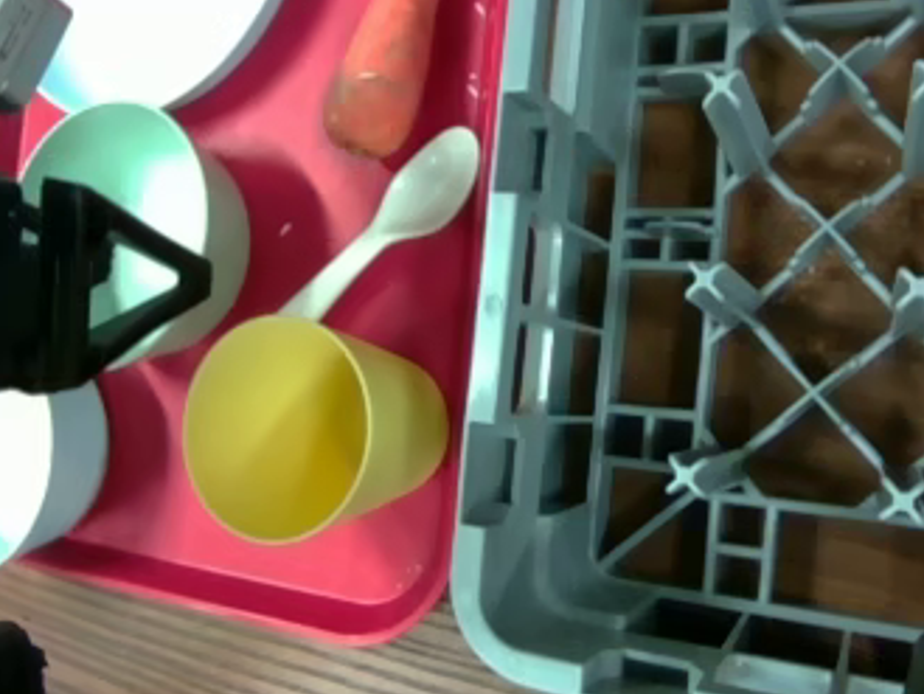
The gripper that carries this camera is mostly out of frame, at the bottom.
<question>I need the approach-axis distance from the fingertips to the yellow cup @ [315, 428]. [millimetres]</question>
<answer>approximately 240 mm</answer>
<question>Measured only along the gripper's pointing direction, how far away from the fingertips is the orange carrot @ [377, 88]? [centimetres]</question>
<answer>approximately 29.4 cm</answer>
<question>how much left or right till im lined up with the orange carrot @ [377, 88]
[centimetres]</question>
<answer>left 3.9 cm</answer>
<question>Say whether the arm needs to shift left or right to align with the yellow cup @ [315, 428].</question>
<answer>left</answer>
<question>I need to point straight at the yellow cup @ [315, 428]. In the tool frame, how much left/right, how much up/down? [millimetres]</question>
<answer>left 63 mm / down 110 mm</answer>
